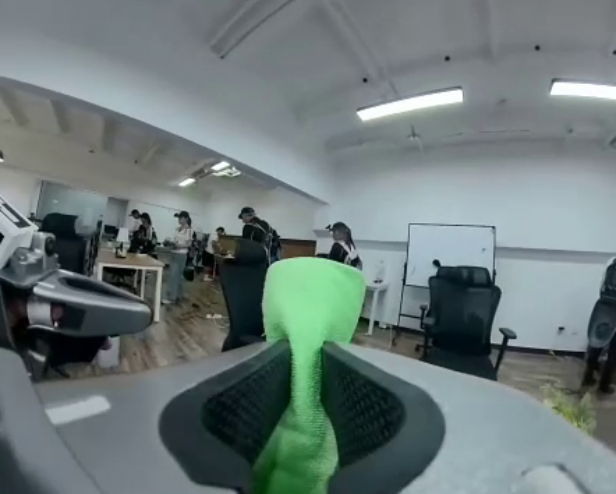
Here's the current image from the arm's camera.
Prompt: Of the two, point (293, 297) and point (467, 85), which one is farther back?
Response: Point (467, 85)

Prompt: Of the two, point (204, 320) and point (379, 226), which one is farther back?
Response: Point (379, 226)

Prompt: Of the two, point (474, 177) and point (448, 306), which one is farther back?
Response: Point (474, 177)

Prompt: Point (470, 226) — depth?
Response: About 2.38 metres

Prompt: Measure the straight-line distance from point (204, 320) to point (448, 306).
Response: About 2.90 metres

